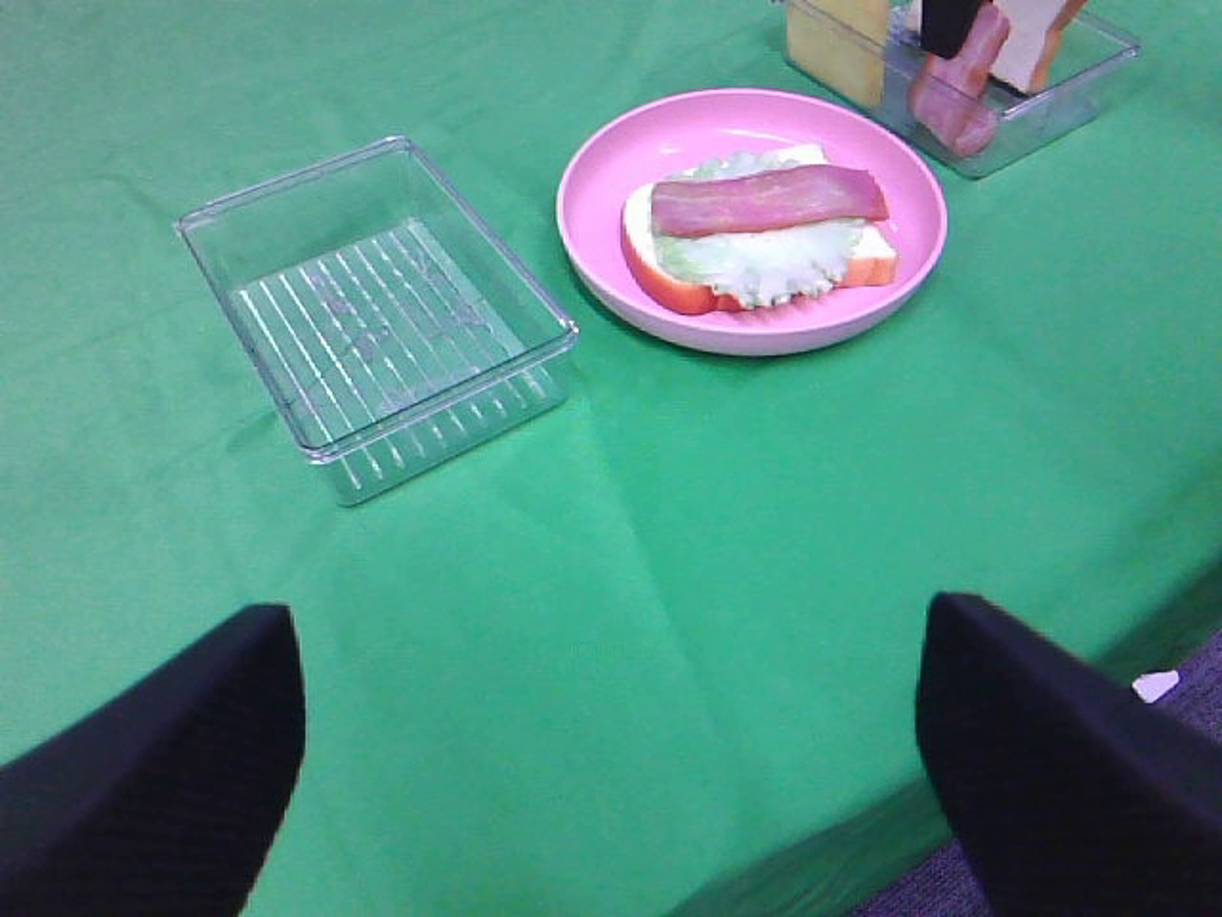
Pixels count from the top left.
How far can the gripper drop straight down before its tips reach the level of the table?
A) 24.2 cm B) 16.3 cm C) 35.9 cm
A
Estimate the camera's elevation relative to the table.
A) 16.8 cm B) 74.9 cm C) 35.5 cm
C
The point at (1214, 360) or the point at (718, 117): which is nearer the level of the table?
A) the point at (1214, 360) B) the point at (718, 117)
A
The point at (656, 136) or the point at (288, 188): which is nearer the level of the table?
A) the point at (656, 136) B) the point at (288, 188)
A
